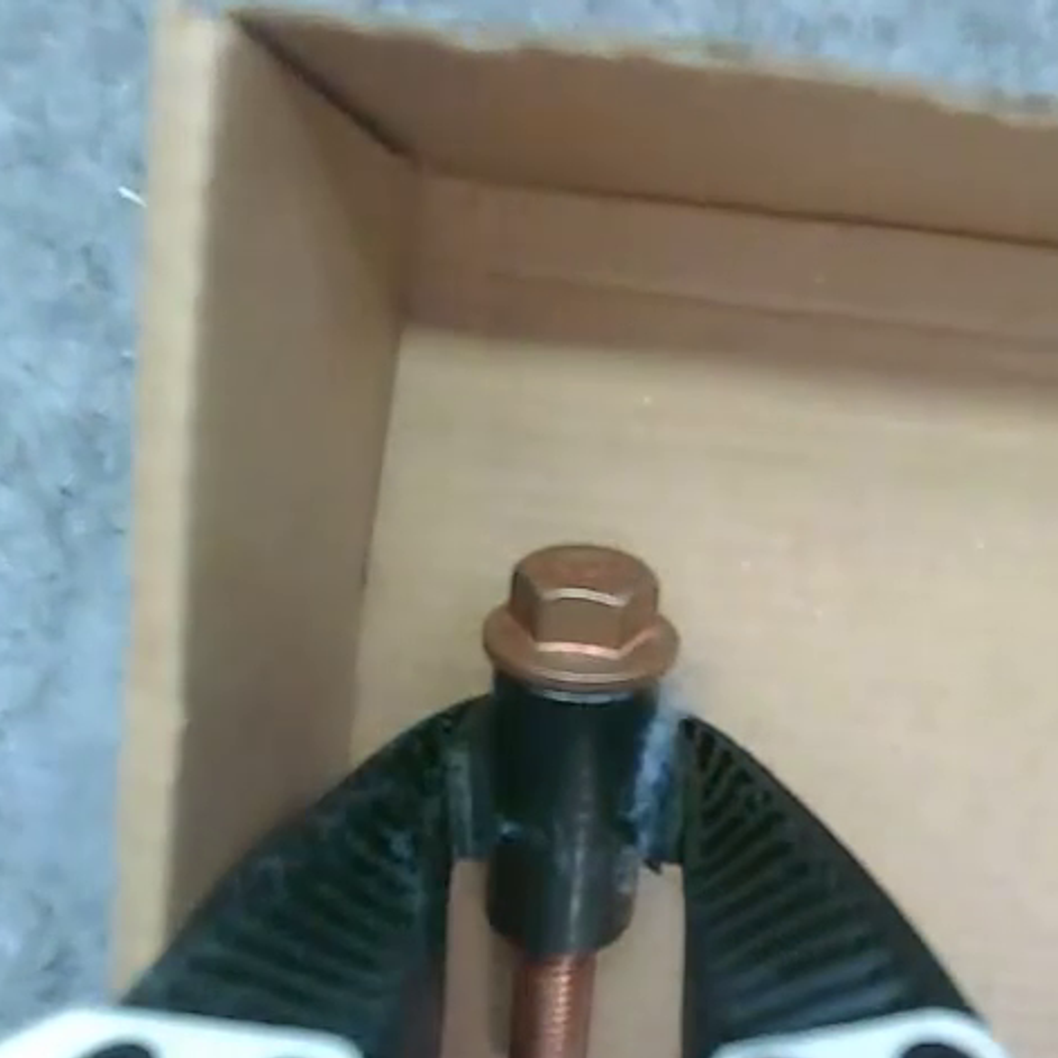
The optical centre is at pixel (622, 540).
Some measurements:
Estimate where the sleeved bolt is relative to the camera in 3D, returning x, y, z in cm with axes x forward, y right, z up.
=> (10.4, -0.4, -0.8)
